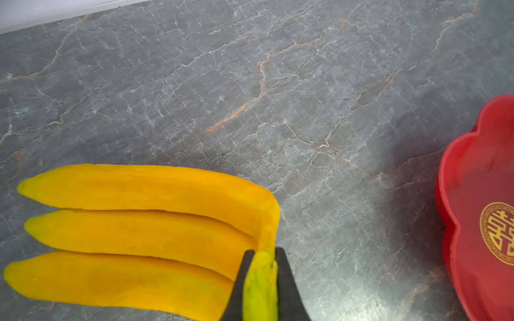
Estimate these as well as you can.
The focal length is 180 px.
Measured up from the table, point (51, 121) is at 0.00 m.
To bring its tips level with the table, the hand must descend 0.09 m.
